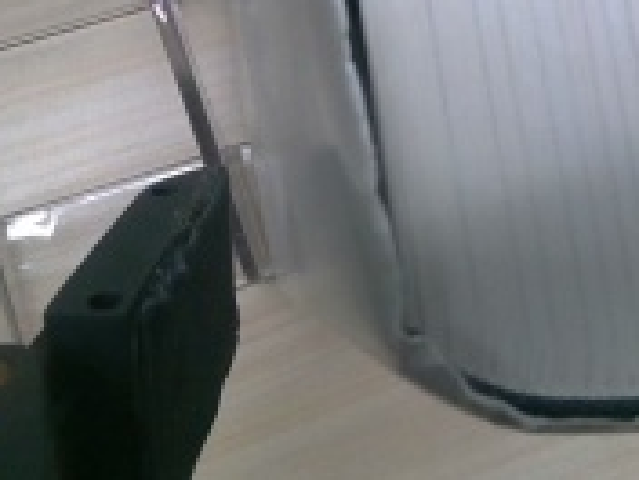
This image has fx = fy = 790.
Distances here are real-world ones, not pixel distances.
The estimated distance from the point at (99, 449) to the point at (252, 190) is 8 inches.
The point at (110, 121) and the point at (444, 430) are 6 inches apart.
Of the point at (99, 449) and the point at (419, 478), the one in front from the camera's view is the point at (99, 449).
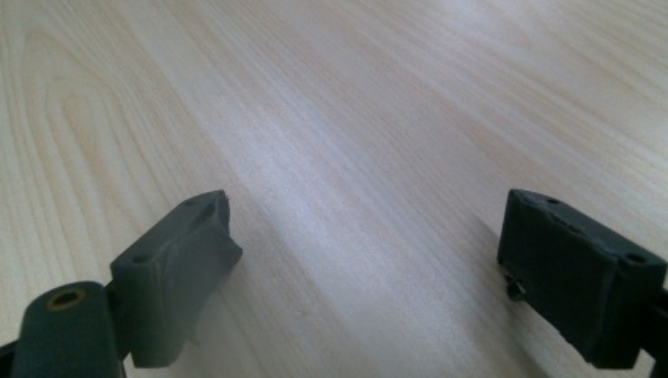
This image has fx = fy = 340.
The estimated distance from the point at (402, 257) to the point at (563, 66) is 4 inches.
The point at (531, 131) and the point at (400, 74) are 2 inches apart.
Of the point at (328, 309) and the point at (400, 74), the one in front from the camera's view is the point at (328, 309).
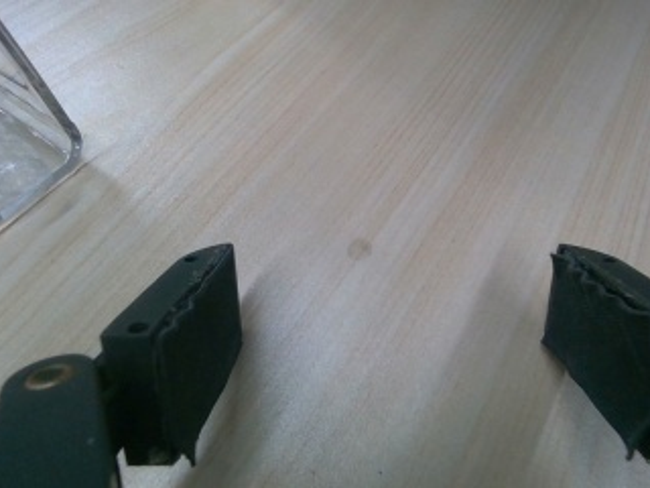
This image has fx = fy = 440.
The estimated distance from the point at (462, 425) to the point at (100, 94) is 6 inches.
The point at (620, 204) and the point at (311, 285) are 4 inches apart.
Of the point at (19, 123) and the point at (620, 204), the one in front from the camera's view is the point at (620, 204).
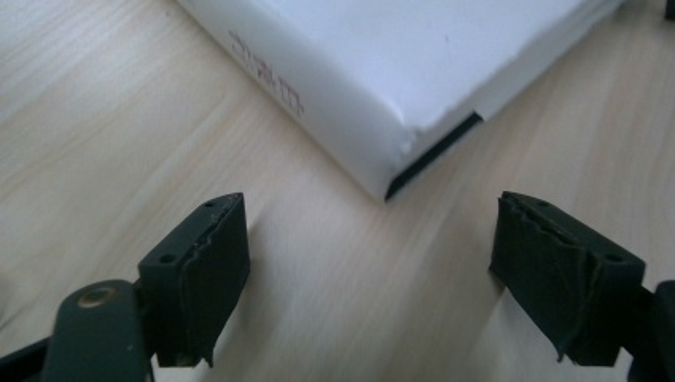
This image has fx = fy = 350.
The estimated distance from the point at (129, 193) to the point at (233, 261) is 2 inches.
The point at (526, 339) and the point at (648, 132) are 4 inches apart.
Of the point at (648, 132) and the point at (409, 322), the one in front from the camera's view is the point at (409, 322).
